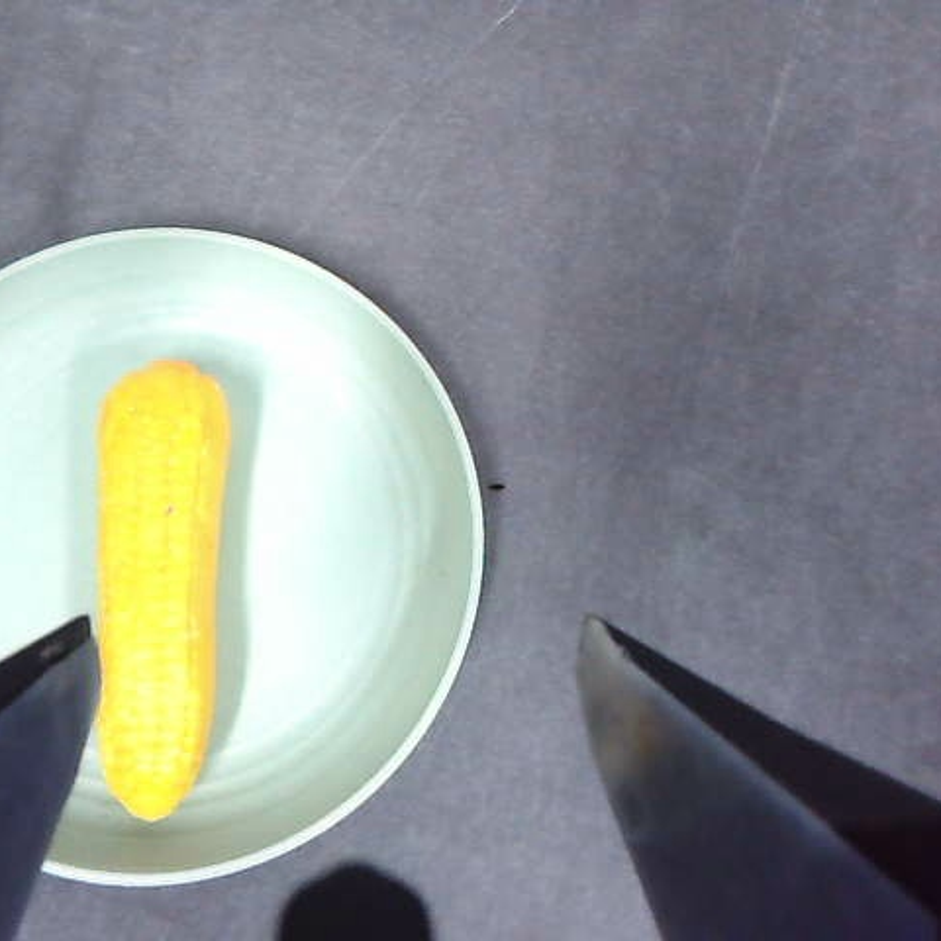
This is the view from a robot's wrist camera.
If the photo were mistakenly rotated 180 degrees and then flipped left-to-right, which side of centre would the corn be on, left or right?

Left

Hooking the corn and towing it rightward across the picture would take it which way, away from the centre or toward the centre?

Toward the centre

